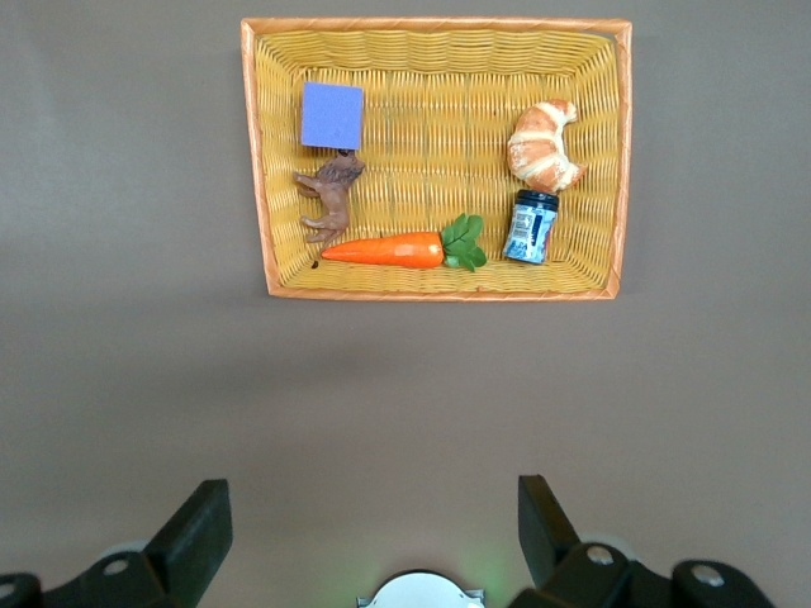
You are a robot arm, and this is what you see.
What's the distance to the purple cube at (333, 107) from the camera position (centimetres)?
49.7
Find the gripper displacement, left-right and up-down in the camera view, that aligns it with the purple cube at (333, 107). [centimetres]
6.2 left / 22.2 up
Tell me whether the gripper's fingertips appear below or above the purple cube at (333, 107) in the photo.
below
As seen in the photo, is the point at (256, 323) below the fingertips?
no
